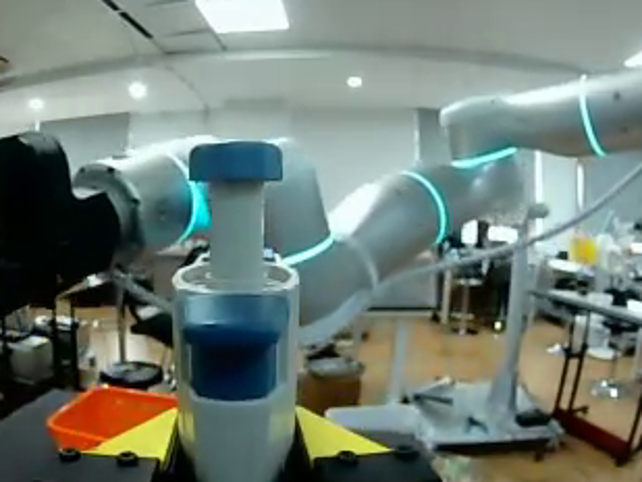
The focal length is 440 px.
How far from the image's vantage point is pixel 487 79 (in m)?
4.018

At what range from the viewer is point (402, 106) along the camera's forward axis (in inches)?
209.61

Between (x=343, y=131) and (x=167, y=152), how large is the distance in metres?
5.114

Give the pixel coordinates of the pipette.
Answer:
[233,416]

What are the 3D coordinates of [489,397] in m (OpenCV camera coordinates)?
(1.001, 0.878, 2.309)

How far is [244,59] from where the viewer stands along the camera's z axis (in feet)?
11.982

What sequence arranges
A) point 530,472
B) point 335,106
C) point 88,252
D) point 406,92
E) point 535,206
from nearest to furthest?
point 88,252
point 530,472
point 535,206
point 406,92
point 335,106

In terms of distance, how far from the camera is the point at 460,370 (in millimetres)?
3252

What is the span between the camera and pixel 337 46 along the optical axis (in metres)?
3.618

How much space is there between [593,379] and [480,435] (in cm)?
165.7

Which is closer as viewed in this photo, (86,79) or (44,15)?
(44,15)

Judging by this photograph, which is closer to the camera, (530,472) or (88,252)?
(88,252)

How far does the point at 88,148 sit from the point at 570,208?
6610 mm

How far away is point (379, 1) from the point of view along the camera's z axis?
2781 mm

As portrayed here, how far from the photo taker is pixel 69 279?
0.258m

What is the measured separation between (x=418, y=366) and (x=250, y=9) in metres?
2.944

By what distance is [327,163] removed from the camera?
533.2 cm

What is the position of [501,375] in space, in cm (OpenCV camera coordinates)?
(104.5, 73.2, 227.0)
